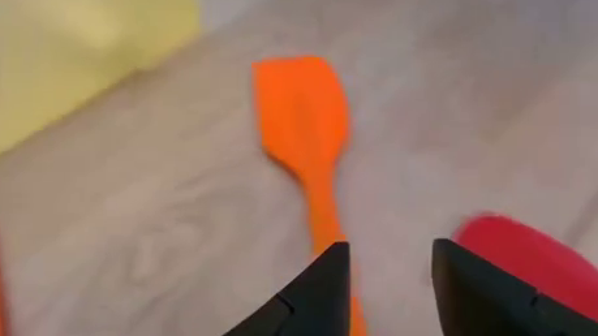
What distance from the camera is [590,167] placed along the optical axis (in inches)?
6.06

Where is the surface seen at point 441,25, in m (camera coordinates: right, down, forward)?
(0.072, -0.072, 0.207)

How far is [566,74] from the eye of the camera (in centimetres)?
18.4

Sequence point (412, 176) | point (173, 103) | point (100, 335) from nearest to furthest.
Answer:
point (100, 335)
point (412, 176)
point (173, 103)

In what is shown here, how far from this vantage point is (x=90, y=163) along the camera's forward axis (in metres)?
0.167

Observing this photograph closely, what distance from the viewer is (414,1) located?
0.219 m

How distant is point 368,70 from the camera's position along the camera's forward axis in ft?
0.632

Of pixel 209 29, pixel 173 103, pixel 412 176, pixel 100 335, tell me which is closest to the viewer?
pixel 100 335

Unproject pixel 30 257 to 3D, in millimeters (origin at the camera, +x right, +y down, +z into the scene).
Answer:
(-87, 29, 147)

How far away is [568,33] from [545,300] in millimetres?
186

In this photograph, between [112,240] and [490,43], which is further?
[490,43]

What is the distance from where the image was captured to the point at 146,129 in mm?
175

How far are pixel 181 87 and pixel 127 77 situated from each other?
26 millimetres

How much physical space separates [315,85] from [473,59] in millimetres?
77

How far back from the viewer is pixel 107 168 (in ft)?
0.540

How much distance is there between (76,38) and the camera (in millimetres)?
177

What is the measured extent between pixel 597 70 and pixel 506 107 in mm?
55

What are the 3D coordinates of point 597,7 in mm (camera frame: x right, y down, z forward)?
(159, -86, 209)

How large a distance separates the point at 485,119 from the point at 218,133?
111 millimetres

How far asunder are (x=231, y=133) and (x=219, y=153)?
1.1 cm

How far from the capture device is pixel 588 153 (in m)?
0.158

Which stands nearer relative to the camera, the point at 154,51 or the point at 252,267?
the point at 252,267

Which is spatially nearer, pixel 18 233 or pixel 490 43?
pixel 18 233
